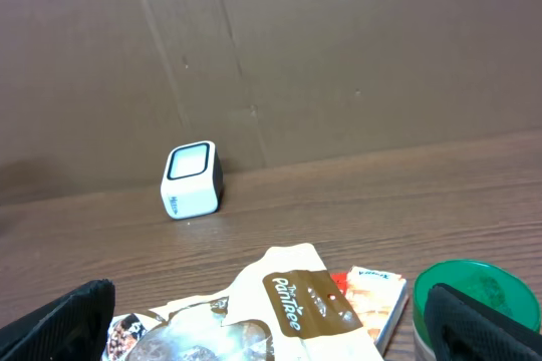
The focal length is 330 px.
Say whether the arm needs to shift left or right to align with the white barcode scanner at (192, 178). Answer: left
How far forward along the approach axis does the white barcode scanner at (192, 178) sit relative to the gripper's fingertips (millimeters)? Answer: 395 mm
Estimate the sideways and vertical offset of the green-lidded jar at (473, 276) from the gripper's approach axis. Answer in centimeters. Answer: right: 12.5 cm, then down: 6.7 cm
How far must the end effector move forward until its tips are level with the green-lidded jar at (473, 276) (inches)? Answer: 3.4 in
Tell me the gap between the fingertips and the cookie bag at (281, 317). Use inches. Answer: 6.4 in
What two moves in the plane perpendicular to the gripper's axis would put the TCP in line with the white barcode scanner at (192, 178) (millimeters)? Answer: left: 128 mm, then down: 142 mm
